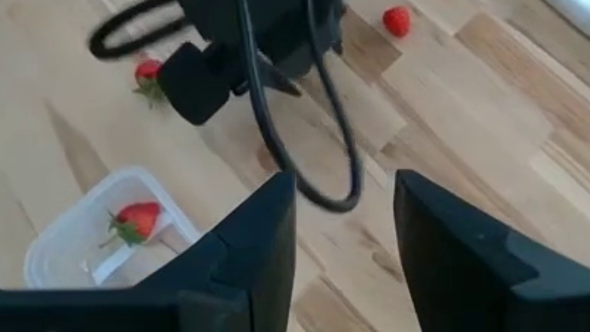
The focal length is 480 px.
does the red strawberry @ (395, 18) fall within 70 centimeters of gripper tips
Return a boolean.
true
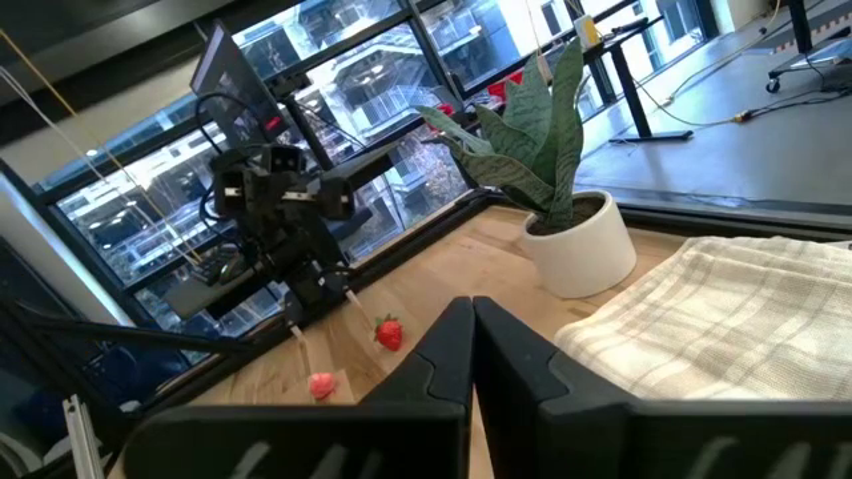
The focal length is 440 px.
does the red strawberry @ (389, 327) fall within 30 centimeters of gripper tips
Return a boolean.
false
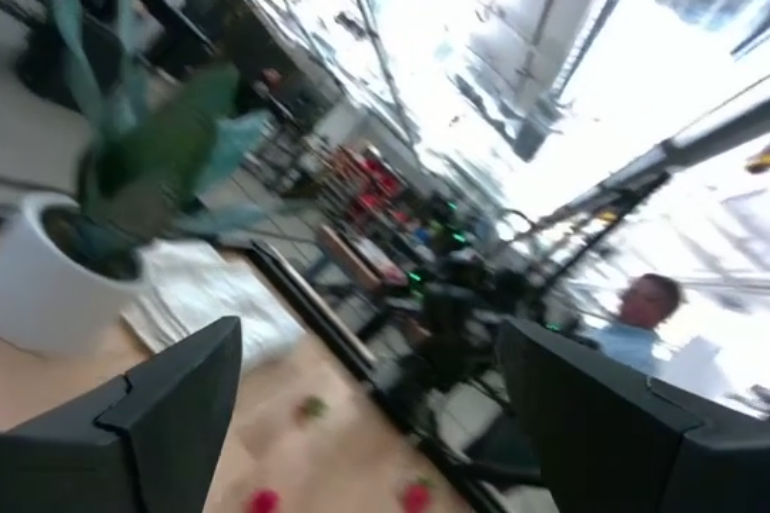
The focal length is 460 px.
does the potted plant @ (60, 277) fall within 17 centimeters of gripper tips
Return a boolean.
false
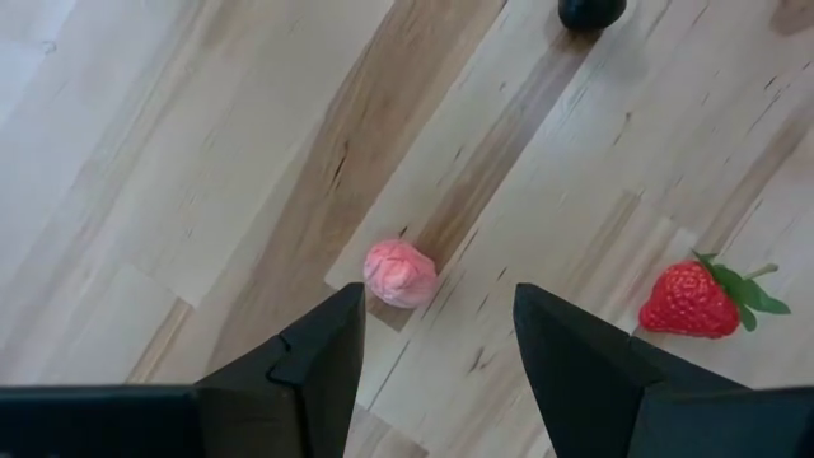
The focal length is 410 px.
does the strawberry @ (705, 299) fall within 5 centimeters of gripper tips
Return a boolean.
false
